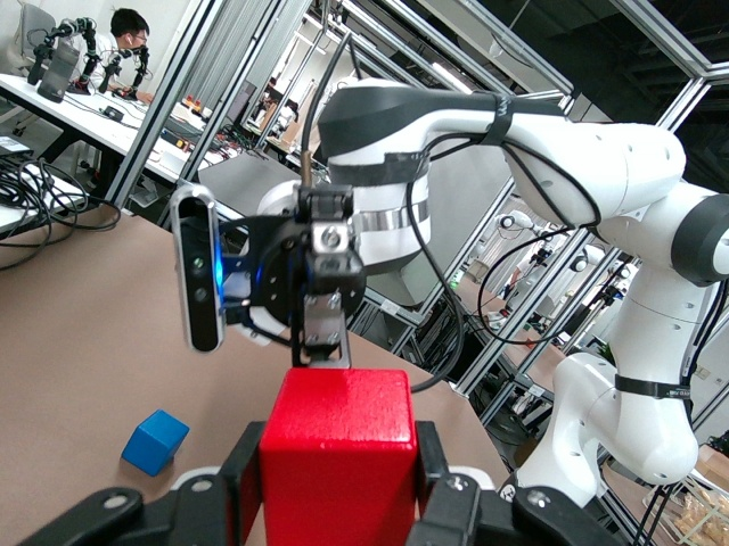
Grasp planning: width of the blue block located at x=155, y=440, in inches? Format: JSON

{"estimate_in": 2.1}

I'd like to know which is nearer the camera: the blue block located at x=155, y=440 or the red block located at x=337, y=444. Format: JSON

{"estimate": "red block"}

